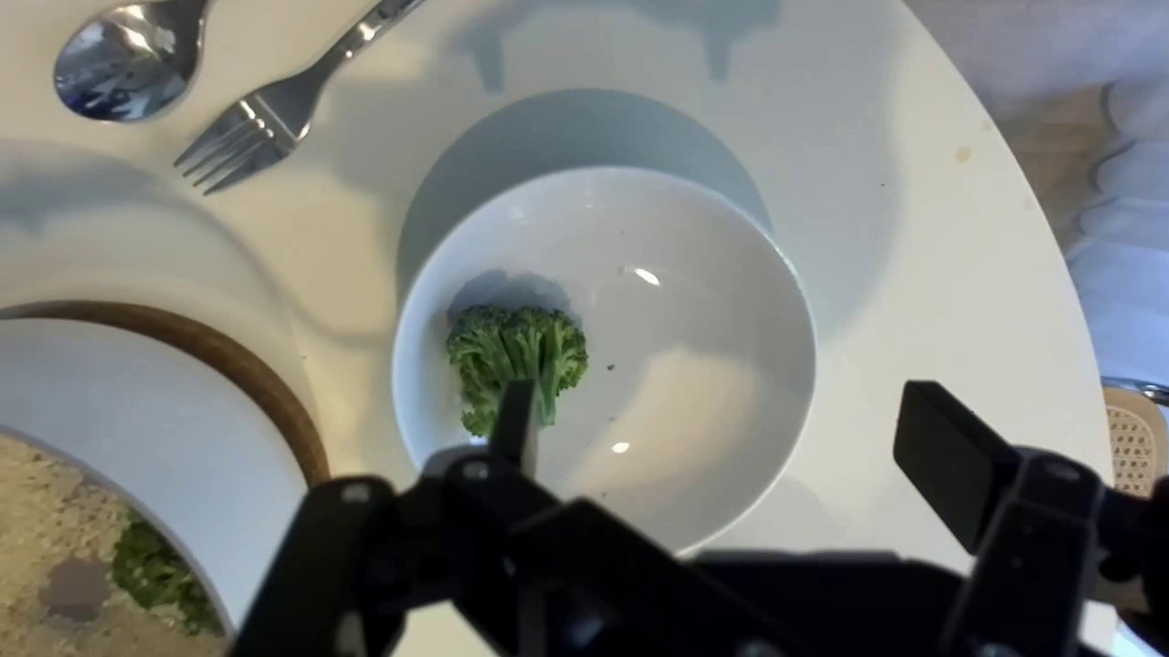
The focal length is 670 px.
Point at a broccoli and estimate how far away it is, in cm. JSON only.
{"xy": [509, 345], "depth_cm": 29.7}
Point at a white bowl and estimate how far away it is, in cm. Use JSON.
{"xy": [615, 245], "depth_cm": 31.2}
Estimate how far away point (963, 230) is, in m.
0.34
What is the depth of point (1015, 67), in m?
1.18
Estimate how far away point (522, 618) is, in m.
0.10
